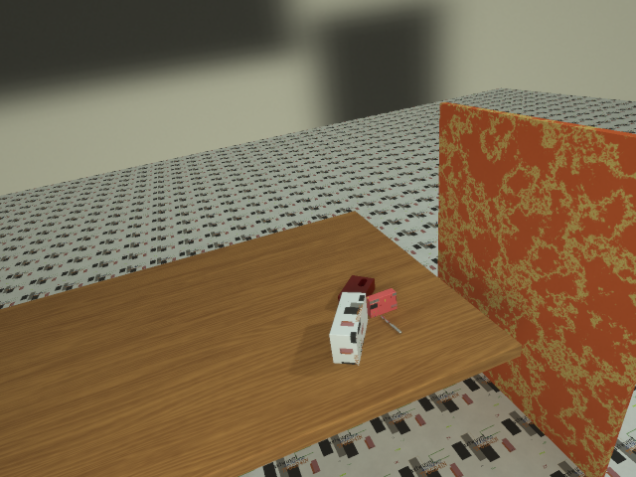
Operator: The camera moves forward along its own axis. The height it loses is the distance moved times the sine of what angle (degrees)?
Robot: 28°
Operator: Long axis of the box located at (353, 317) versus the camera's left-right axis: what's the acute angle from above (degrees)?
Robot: 76°
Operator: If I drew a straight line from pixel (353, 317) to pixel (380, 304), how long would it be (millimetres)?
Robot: 106 millimetres
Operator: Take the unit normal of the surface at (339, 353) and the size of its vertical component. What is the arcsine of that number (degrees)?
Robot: 0°
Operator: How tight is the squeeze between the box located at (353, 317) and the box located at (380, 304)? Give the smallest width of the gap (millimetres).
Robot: 8 millimetres
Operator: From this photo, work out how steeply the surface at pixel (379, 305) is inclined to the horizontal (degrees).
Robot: 90°
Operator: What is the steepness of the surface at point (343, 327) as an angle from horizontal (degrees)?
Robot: 0°
